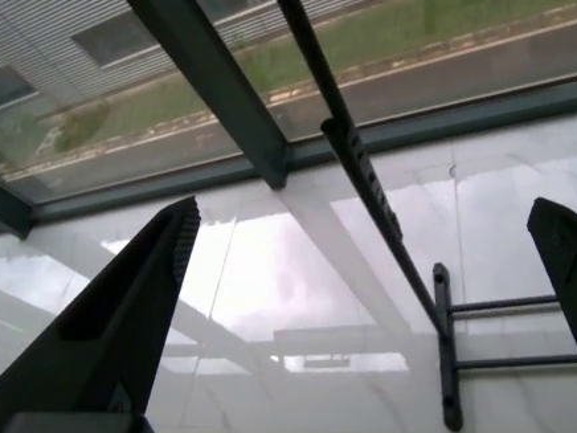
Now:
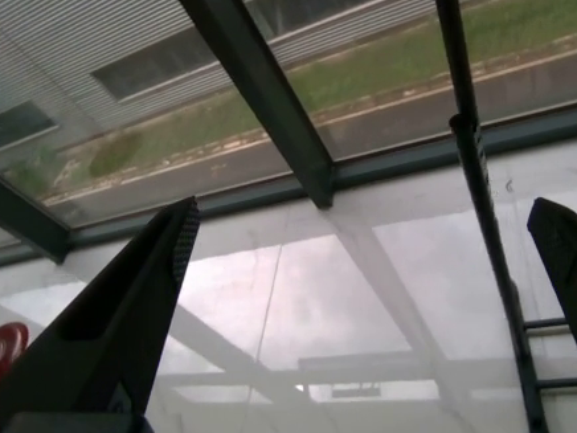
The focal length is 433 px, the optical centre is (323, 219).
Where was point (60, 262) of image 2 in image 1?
[23, 238]
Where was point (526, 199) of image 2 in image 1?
[467, 184]
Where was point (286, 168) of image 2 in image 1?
[239, 150]
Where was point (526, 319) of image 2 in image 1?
[453, 303]
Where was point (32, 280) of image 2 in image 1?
out of view
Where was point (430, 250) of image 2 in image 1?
[373, 233]
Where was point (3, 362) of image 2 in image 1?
out of view
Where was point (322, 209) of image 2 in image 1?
[275, 190]
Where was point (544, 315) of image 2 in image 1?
[470, 300]
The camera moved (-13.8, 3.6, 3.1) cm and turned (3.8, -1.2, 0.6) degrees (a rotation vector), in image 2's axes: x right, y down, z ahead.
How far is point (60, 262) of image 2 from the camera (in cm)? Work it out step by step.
In image 1: (23, 238)
Lens distortion: small
With the camera's turn undone = (23, 238) rotated by (-3.8, 1.2, -0.6) degrees = (35, 270)
Shift in x = 35 - 60 = -25 px
Pixels from centre = 35 - 323 = -288 px
Depth = (focal length * move right - pixels from centre * move ahead) / shift = (433 * (-13.8) - (-288) * 3.1) / (-25) = (-5975.4 - (-892.8)) / (-25) = -5082.6 / (-25) = 203.3 cm
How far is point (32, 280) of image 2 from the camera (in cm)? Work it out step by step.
In image 1: out of view, so can't triangulate
Estimated depth ≈ 203.3 cm
